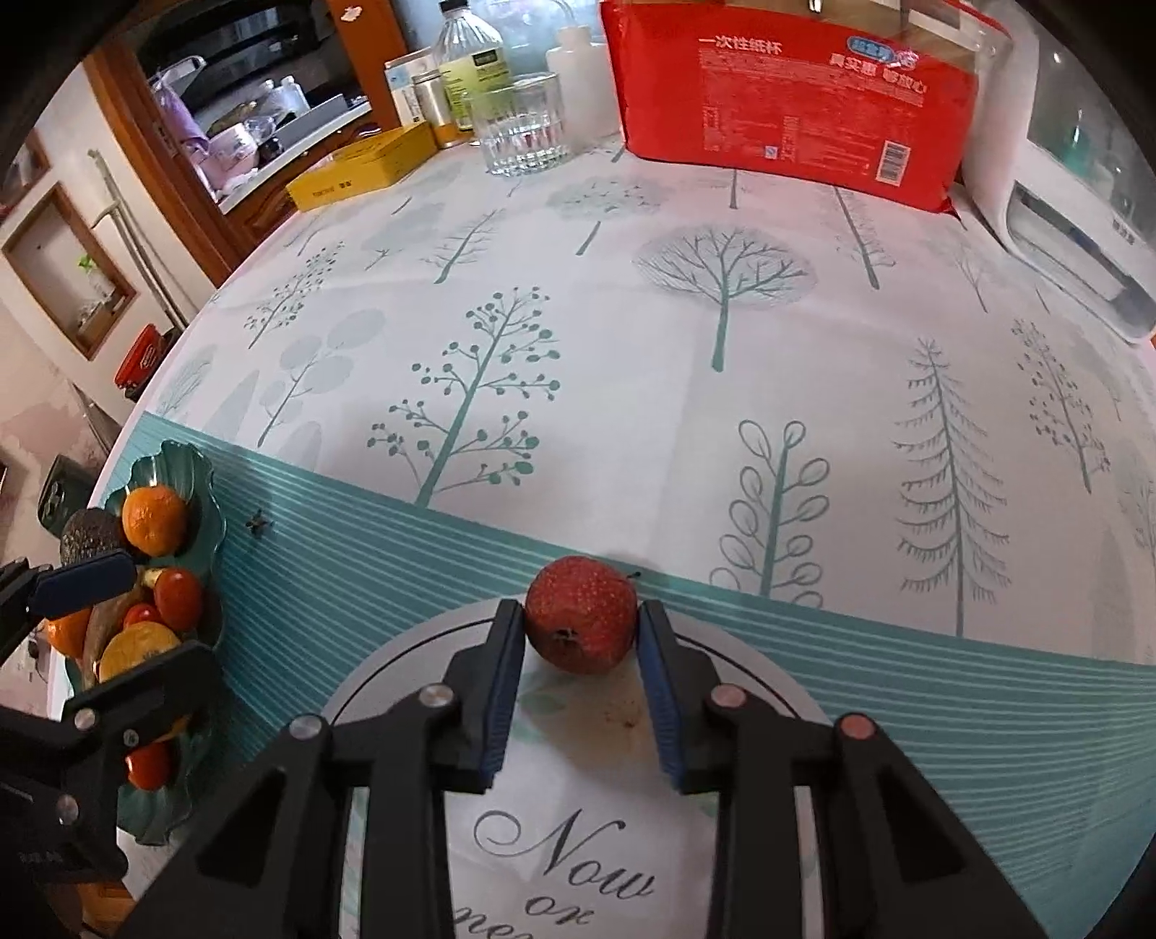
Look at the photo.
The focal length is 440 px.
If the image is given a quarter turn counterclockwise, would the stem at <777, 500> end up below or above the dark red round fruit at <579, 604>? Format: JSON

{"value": "above"}

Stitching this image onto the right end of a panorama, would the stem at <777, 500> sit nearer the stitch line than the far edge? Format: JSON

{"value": "no"}

